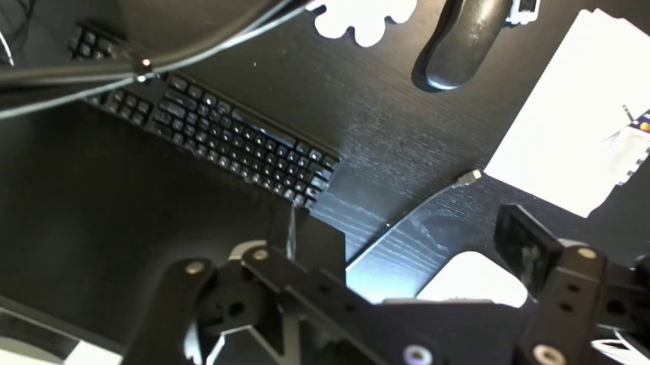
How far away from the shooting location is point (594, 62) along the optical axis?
580mm

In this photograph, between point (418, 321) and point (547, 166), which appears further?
point (547, 166)

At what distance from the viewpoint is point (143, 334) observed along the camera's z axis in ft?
0.27

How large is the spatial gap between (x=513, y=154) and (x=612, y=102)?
0.551ft

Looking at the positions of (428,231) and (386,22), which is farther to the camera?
(428,231)

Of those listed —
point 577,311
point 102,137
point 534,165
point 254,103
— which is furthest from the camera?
point 534,165

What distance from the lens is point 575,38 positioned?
57.0 cm

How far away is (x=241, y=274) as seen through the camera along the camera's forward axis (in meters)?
0.11

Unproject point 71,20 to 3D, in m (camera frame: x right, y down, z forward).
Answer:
(-0.374, -0.240, 0.546)

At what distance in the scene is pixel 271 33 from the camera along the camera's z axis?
559 millimetres

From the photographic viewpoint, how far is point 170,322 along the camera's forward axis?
0.283 ft

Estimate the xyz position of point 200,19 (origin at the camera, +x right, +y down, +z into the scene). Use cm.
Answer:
(-18.6, -24.2, 54.8)

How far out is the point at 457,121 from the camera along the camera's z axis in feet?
2.01

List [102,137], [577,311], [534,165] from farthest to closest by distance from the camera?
1. [534,165]
2. [102,137]
3. [577,311]

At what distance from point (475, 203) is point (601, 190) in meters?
0.22

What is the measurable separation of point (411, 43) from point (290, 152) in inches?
9.91

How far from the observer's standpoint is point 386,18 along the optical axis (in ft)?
1.82

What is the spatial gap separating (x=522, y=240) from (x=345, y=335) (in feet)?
0.31

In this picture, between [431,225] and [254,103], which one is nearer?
[254,103]

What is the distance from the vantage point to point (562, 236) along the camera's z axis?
2.254ft

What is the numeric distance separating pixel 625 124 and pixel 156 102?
75.4 cm

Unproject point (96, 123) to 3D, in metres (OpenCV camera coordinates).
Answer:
(-0.334, -0.087, 0.540)

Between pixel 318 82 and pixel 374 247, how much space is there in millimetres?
314
